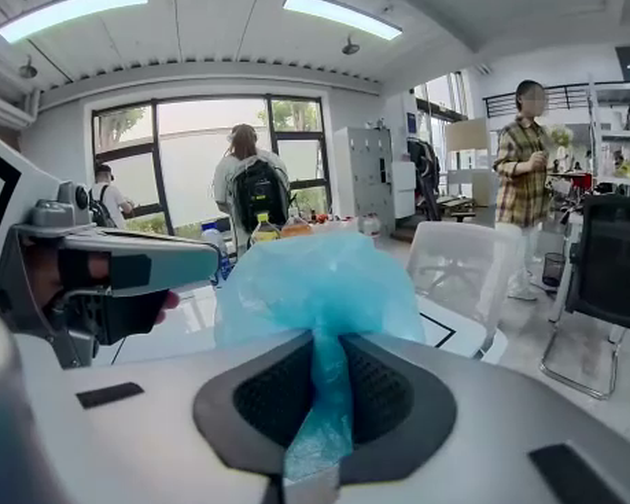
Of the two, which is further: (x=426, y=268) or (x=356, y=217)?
(x=356, y=217)

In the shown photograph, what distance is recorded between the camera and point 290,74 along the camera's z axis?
242.1 centimetres

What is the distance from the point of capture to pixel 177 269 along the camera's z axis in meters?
0.127

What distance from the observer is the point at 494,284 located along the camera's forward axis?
54.6cm

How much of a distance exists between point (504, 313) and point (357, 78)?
4002 millimetres

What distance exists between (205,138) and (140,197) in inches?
48.46

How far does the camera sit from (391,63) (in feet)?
7.807

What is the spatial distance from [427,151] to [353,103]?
5.918ft

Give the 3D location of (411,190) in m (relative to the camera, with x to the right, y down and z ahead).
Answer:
(1.770, -1.124, 3.471)

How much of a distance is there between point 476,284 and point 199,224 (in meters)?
3.193

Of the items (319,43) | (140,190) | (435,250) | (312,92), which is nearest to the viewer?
(435,250)

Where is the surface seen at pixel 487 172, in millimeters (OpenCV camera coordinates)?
(3566, -1580, 3262)

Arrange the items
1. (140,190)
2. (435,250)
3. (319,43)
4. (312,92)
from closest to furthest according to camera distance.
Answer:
(435,250), (319,43), (140,190), (312,92)

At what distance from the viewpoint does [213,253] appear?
148 mm

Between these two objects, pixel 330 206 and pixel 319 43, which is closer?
pixel 319 43

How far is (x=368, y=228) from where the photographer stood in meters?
3.085

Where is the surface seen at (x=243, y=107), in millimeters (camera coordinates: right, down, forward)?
(-1128, -2154, 2656)

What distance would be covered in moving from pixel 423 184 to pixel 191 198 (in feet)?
9.559

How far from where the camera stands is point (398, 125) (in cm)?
364.5

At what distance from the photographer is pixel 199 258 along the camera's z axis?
0.140 metres

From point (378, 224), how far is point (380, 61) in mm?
2617

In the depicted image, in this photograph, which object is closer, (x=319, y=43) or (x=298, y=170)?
(x=319, y=43)

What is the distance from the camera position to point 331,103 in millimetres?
2958
